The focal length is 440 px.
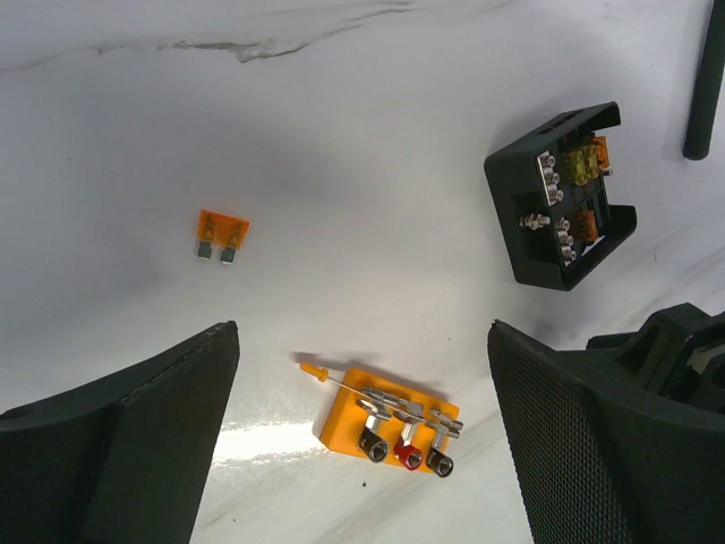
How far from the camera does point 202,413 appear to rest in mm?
120

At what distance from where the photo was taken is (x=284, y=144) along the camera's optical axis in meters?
0.19

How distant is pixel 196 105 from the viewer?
169mm

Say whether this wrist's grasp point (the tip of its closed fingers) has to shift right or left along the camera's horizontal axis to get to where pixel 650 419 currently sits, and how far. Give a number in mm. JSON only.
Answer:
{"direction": "right", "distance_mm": 51}

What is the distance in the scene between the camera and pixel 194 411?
11.5 centimetres

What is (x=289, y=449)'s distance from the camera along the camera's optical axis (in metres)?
0.20

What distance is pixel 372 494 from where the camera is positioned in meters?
0.23

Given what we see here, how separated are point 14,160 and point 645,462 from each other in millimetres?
186

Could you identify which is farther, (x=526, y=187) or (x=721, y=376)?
(x=526, y=187)

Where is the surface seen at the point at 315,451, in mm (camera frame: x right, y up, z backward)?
(-23, -86, -213)

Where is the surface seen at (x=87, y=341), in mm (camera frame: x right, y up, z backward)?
(-100, -25, -159)

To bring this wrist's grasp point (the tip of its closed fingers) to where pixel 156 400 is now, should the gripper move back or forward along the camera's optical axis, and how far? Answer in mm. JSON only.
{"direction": "back", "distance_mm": 55}

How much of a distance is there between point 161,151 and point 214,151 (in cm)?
2.0

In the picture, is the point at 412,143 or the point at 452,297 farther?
the point at 452,297

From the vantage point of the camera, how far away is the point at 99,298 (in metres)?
0.16

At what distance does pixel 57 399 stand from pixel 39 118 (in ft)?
0.36

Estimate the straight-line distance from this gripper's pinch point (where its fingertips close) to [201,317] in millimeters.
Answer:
66

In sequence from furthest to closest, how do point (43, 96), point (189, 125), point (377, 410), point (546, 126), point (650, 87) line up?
point (650, 87) > point (546, 126) > point (377, 410) > point (189, 125) > point (43, 96)

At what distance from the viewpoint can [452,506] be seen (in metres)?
0.27

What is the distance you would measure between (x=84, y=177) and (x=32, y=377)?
2.83 inches

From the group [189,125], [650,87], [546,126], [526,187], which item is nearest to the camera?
[189,125]

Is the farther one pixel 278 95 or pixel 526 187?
pixel 526 187

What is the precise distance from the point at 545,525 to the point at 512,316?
0.19 m

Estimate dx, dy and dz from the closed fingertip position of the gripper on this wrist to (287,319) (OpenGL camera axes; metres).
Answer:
(-0.027, -0.002, -0.049)

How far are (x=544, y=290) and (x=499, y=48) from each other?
0.15 m

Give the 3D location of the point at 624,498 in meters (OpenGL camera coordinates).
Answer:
(0.043, -0.036, -0.071)

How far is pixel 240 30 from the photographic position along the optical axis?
17.4 centimetres
